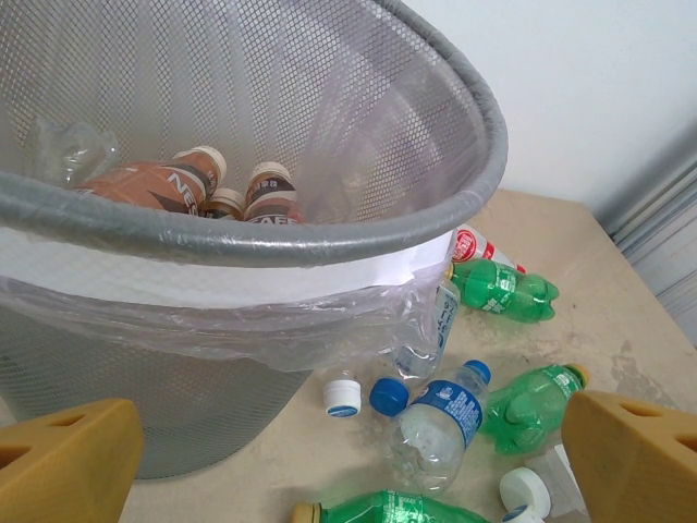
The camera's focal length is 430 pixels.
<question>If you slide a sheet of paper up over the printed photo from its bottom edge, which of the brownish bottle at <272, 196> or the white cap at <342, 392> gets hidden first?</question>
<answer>the white cap</answer>
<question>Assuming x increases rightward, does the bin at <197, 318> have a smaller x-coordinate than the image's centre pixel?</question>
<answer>yes</answer>
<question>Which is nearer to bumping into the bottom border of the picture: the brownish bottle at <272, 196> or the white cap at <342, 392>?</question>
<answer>the white cap</answer>
